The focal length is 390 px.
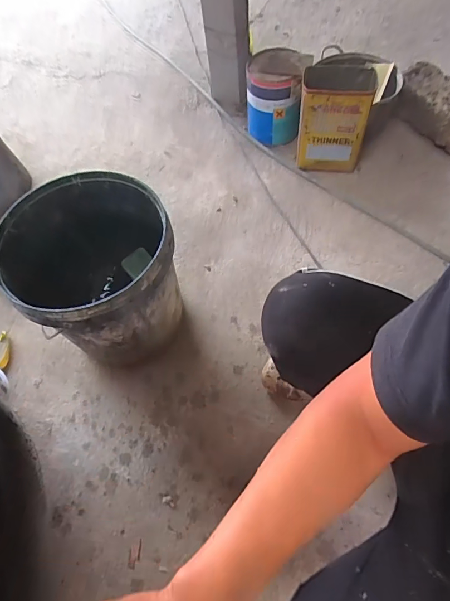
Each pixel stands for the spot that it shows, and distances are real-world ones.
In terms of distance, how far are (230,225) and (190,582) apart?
0.882 m

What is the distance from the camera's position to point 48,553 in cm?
71.3

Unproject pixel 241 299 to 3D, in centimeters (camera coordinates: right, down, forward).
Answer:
(4.1, -0.2, 95.4)

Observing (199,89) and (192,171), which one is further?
(199,89)

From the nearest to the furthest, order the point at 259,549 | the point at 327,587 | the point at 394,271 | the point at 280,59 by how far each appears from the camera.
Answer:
the point at 259,549, the point at 327,587, the point at 394,271, the point at 280,59

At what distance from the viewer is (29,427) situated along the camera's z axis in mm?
825

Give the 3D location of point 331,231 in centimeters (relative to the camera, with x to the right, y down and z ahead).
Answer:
(28.2, -18.3, 102.2)

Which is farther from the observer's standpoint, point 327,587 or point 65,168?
point 65,168

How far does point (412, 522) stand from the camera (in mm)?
427

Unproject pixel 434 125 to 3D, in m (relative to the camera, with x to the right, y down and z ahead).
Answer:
(0.604, -0.506, 1.116)

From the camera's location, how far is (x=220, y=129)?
4.095 ft

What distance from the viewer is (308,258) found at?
3.211ft

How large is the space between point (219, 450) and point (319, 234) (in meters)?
0.589

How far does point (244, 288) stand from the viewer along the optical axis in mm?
965

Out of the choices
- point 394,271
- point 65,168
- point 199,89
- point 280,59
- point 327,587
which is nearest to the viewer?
point 327,587

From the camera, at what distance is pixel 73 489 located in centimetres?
77.1

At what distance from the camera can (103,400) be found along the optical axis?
850mm

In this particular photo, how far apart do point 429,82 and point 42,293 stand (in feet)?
3.975

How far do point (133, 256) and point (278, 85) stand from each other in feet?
2.082

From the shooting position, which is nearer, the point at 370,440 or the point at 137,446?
the point at 370,440

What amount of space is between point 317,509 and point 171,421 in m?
0.539

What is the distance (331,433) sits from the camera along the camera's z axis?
1.065 feet

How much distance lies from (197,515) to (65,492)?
0.882ft
